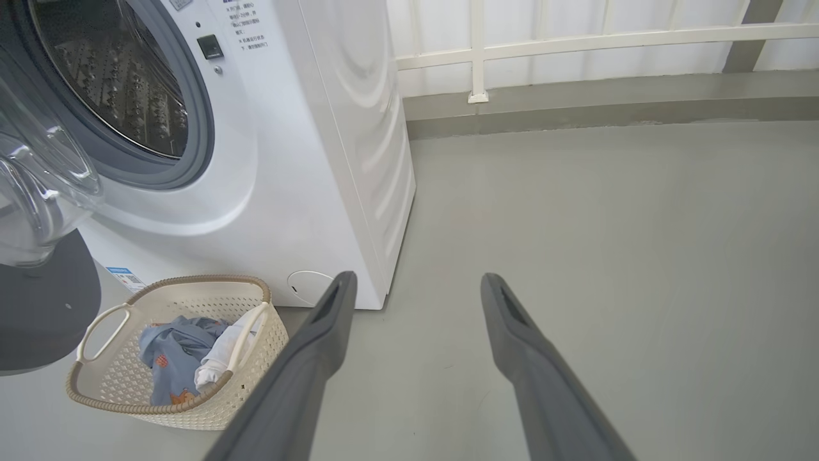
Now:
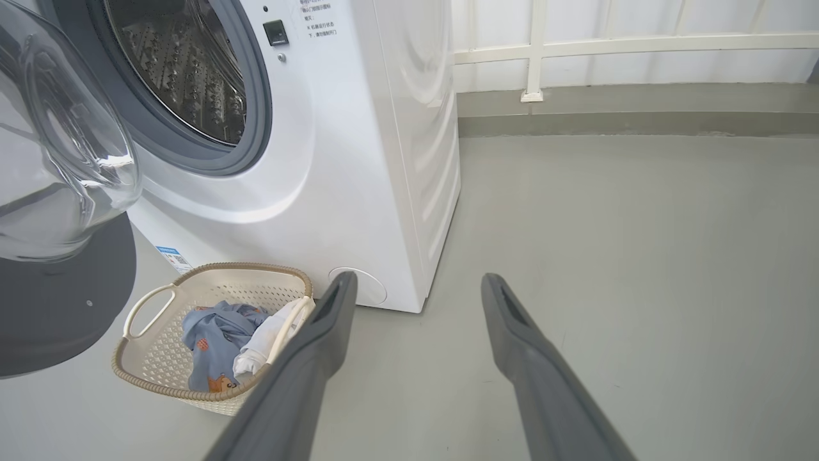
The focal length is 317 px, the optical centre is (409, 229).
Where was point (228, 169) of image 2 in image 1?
[175, 182]
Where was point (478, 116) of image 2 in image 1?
[428, 119]
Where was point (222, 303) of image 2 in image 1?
[180, 318]
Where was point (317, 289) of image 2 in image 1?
[275, 294]
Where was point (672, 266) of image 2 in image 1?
[608, 245]
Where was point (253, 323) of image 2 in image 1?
[213, 335]
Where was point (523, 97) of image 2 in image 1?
[470, 98]
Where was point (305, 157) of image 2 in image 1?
[251, 165]
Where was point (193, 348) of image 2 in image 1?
[152, 366]
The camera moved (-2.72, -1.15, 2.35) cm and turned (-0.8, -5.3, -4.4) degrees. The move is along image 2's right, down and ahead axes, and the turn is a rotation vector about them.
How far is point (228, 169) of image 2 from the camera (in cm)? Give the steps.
Match in image 1: (175, 182)
Lens distortion: small
With the camera's turn undone = (175, 182) rotated by (0.8, 5.3, 4.4) degrees = (221, 165)
Shift in x = 221 - 228 = -7 px, too small to triangulate
Depth by eye ~ 45.2 cm
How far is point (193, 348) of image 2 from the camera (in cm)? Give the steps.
Match in image 1: (152, 366)
Lens distortion: too large to triangulate
Depth by eye ~ 47.5 cm
